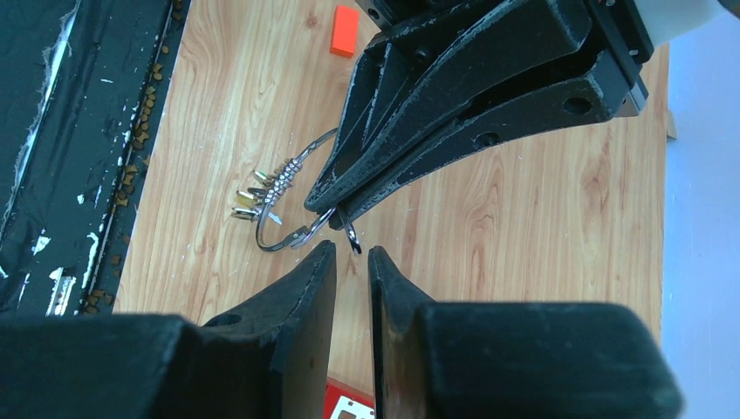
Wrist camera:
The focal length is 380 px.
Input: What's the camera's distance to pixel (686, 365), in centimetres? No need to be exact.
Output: 52 cm.
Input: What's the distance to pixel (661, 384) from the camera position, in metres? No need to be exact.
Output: 0.03 m.
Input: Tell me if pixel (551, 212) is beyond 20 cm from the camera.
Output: Yes.
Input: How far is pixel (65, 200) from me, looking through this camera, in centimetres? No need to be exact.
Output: 31 cm.
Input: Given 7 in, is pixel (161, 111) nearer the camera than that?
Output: No.
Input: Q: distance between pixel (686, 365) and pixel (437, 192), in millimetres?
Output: 450 mm.
